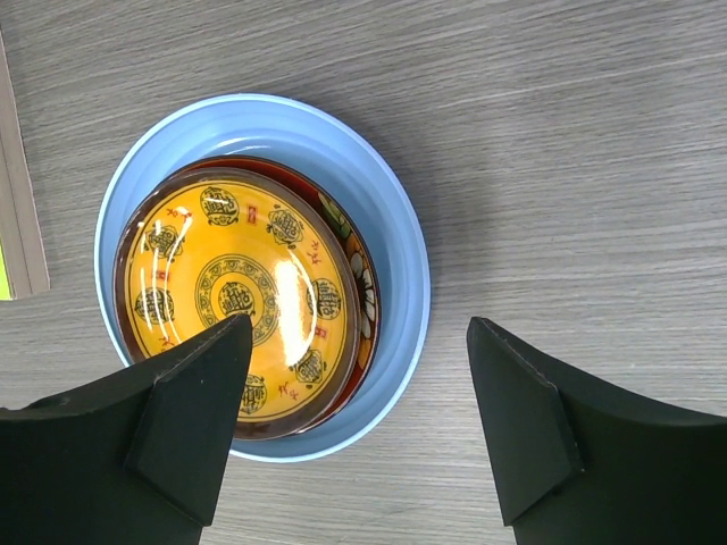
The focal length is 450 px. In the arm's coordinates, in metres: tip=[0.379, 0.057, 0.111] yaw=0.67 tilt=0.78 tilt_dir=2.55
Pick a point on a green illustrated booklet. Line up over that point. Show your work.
Green illustrated booklet: at (24, 269)
Spot straight below the gripper: (401, 289)
Gap right in the image: about -0.255 m
Gap up in the image: about -0.002 m
Image right, in the arm's axes = (cos(yaw), sin(yaw)) = (cos(0.67), sin(0.67)) = (0.784, 0.621)
Image up, in the arm's axes = (-sin(yaw), cos(yaw)) = (-0.621, 0.784)
Move = gap right * image right + gap up * image up = -0.255 * (0.784, 0.621) + (-0.002) * (-0.621, 0.784) = (-0.199, -0.160) m
New position = tip + move = (0.379, 0.057) + (-0.199, -0.160) = (0.180, -0.103) m
Length of the move = sqrt((-0.199)^2 + (-0.160)^2) = 0.255 m
Lined up to begin with (within 0.02 m)? 0.255 >= 0.02, so no
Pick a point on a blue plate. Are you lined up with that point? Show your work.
Blue plate: at (278, 130)
Spot straight below the gripper: (401, 289)
Gap right in the image: about -0.064 m
Gap up in the image: about 0.079 m
Image right, in the arm's axes = (cos(yaw), sin(yaw)) = (cos(0.67), sin(0.67)) = (0.784, 0.621)
Image up, in the arm's axes = (-sin(yaw), cos(yaw)) = (-0.621, 0.784)
Move = gap right * image right + gap up * image up = -0.064 * (0.784, 0.621) + 0.079 * (-0.621, 0.784) = (-0.099, 0.022) m
New position = tip + move = (0.379, 0.057) + (-0.099, 0.022) = (0.280, 0.079) m
Length of the move = sqrt((-0.099)^2 + 0.022^2) = 0.101 m
Lined up (within 0.02 m)? 0.101 >= 0.02, so no
